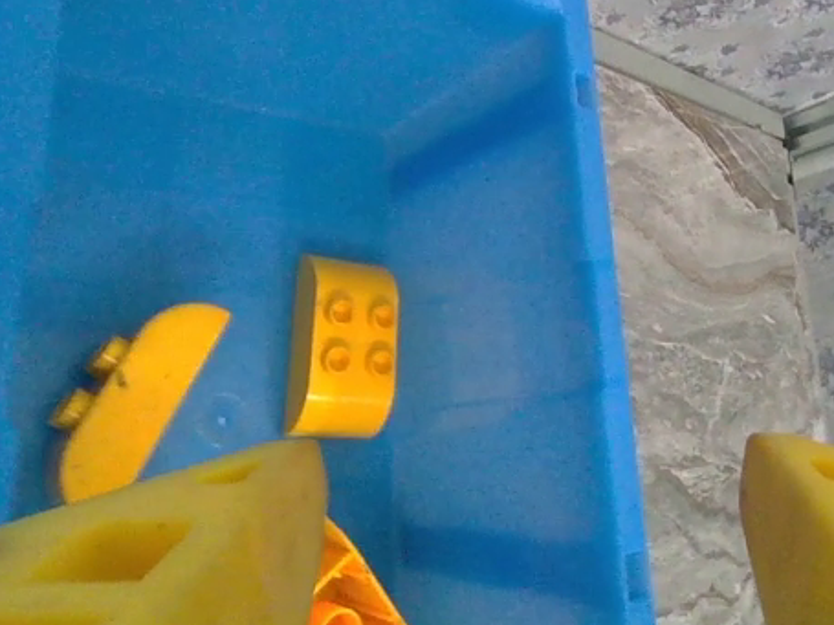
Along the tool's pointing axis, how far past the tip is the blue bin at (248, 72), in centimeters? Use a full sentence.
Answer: Ignoring sideways offset, the blue bin at (248, 72) is ahead of the fingertips along the gripper's pointing direction by 16.6 cm.
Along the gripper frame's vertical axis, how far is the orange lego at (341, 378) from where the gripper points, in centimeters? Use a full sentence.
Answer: The TCP, moving up or down in gripper coordinates to center on the orange lego at (341, 378), needs to go 8.4 cm down.
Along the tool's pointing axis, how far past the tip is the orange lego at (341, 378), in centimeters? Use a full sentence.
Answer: Ignoring sideways offset, the orange lego at (341, 378) is ahead of the fingertips along the gripper's pointing direction by 12.3 cm.
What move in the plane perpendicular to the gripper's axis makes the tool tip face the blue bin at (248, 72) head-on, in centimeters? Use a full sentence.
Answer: The sideways and vertical offset from the gripper's axis to the blue bin at (248, 72) is 9.4 cm left and 0.9 cm up.
